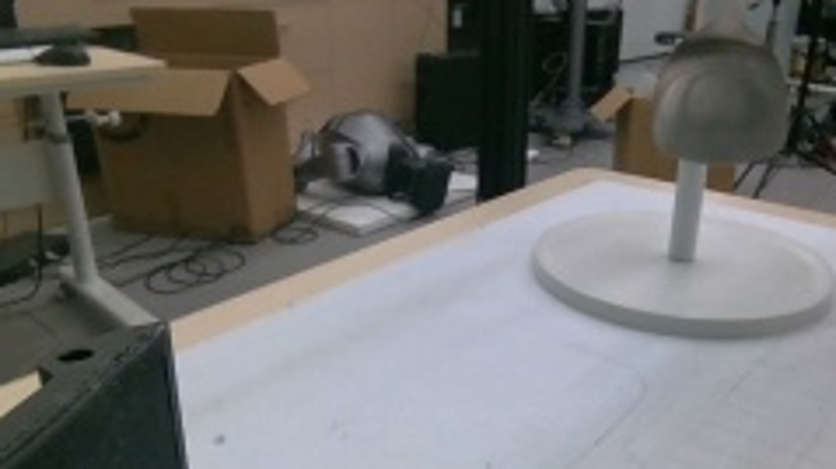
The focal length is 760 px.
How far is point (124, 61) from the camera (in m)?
1.485
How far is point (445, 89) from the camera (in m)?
3.295
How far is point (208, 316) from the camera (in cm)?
47.7
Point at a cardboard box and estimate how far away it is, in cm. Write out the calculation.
Pixel: (197, 152)
Edge pixels: (177, 231), (195, 8)
Size in pixels = √((195 − 177)² + (231 − 8)²) = 224 px
Actual size ≈ 68.4 cm
Depth = focal length × actual size / size in pixels = 760 × 68.4 / 224 = 232.1 cm
